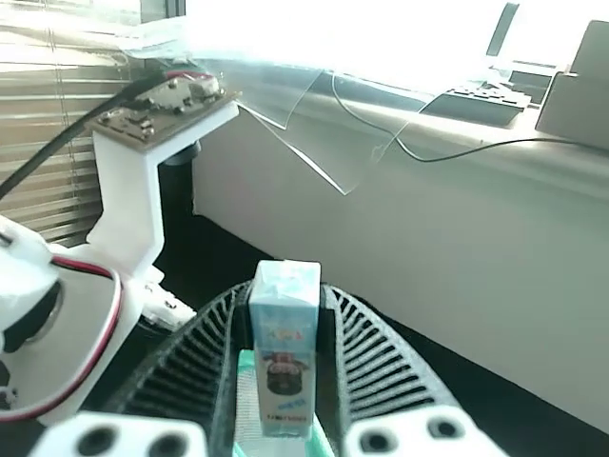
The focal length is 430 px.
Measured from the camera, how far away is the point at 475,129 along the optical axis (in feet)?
1.277

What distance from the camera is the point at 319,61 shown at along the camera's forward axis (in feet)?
1.549

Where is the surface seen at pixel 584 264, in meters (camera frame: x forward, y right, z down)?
(0.367, 0.230, 0.030)

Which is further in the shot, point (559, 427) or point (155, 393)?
point (559, 427)

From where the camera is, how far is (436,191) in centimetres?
42.3

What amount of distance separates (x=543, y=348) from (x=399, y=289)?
154mm

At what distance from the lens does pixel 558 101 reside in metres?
0.355

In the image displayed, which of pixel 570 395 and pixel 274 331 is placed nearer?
pixel 274 331

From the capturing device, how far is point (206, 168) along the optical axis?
0.631m

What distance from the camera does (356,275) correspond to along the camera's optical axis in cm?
52.9

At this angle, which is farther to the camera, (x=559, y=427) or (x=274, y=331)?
(x=559, y=427)

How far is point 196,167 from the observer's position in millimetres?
645

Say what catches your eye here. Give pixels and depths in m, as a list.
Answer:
- eraser box (283, 367): 0.125 m

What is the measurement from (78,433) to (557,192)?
1.245 feet

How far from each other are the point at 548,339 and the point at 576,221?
12.3 centimetres

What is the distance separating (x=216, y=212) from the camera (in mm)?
656

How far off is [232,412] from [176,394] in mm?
13

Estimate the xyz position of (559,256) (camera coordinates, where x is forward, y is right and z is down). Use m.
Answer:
(0.377, 0.213, 0.024)
